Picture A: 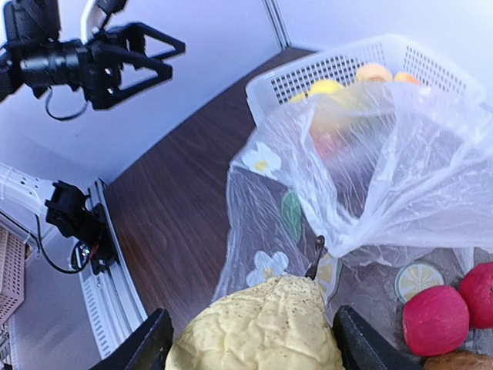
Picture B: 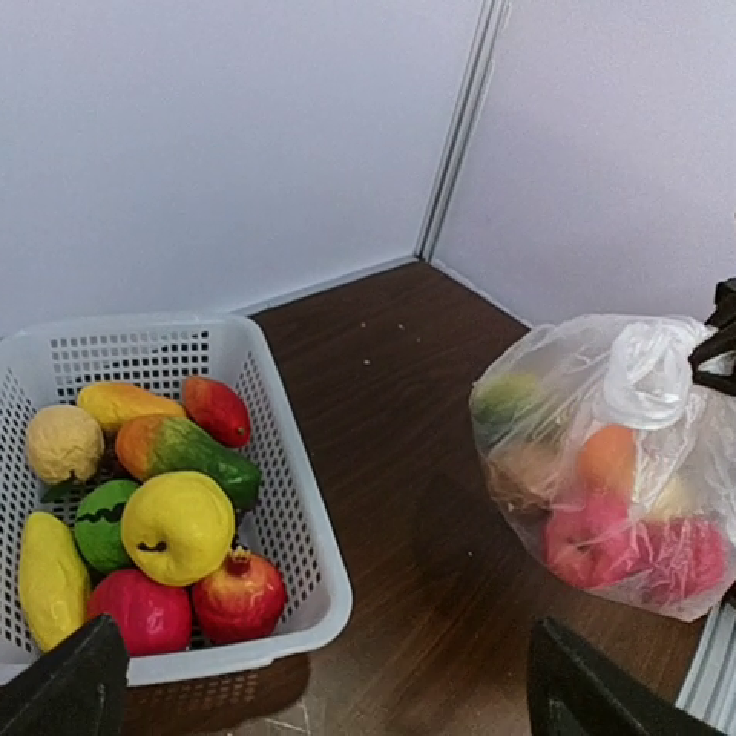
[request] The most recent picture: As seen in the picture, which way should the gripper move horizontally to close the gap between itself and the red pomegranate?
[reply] left
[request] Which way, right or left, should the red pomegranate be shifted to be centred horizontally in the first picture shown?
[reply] left
